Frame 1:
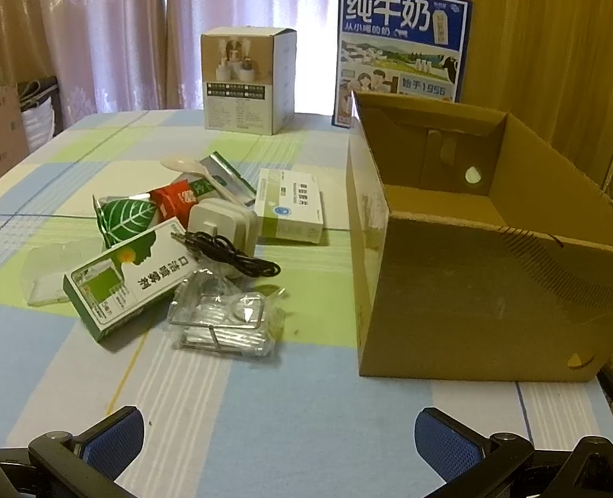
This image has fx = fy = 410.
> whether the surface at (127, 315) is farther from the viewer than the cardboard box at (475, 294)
yep
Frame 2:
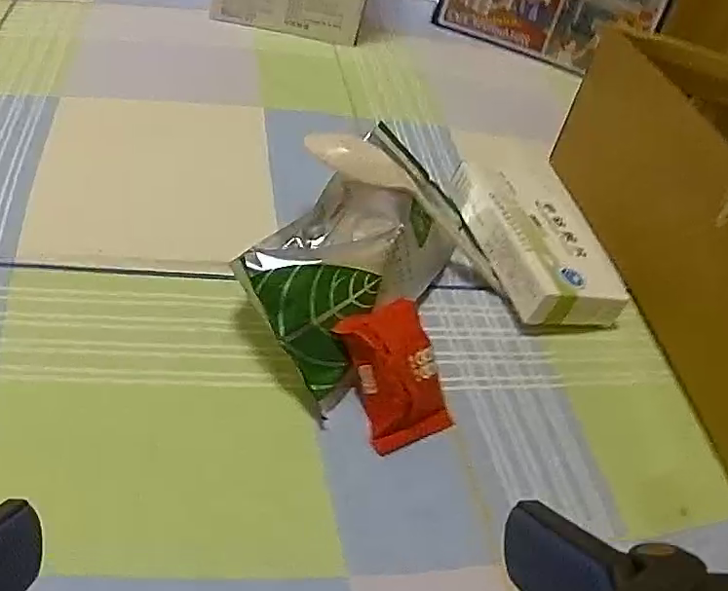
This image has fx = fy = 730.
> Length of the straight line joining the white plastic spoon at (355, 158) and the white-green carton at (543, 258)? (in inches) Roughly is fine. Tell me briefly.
Straight line: 5 inches.
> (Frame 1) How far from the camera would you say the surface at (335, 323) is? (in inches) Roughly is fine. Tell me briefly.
Depth: 13 inches.
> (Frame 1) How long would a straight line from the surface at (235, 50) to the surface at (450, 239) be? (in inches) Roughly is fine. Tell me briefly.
They're about 21 inches apart.
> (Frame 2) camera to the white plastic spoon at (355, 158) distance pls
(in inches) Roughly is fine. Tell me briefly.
The depth is 15 inches.
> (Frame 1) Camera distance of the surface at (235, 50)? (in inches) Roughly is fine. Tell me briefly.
Close to 24 inches.
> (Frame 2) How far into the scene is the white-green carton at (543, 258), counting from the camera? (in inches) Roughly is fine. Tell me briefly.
Around 16 inches.
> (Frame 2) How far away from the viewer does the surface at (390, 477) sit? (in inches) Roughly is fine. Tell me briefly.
Depth: 12 inches.
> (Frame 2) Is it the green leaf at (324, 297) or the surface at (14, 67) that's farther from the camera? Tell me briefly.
the surface at (14, 67)
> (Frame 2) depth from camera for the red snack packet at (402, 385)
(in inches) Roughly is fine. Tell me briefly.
The camera is 12 inches from the red snack packet at (402, 385).
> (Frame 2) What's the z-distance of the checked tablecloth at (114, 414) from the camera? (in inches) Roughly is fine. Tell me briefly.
It's 11 inches away.
